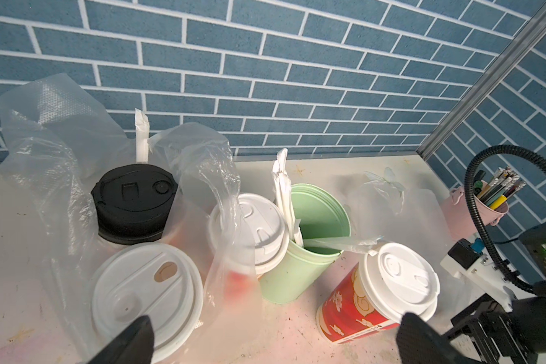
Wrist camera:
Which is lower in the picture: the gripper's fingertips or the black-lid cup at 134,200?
The gripper's fingertips
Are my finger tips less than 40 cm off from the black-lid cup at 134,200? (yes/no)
Yes
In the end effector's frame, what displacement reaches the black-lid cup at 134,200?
Left: 13.5 cm, down: 4.6 cm, forward: 14.6 cm
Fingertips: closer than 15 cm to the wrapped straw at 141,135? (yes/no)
No
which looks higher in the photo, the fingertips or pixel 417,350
The fingertips
